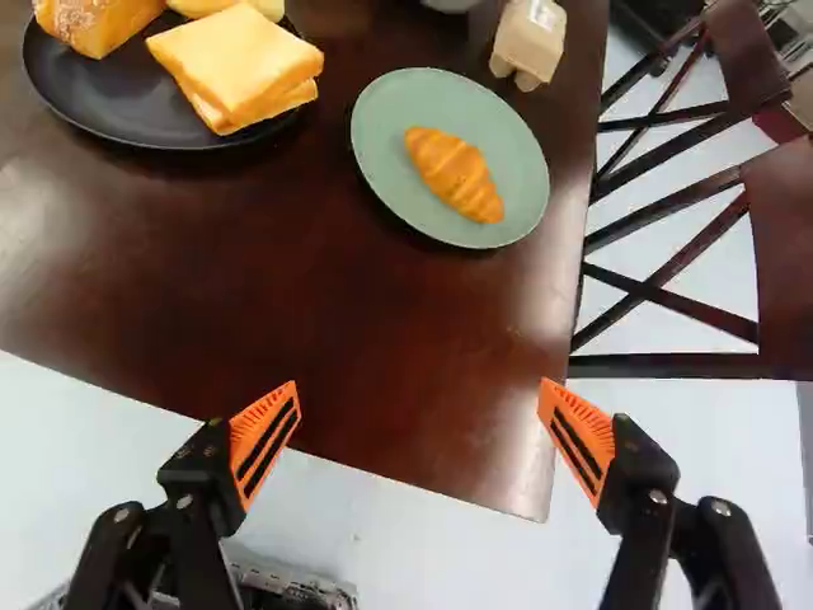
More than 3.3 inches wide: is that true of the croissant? no
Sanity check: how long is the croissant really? around 4.8 inches
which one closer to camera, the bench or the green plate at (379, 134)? the bench
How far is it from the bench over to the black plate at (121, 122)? around 9.8 inches
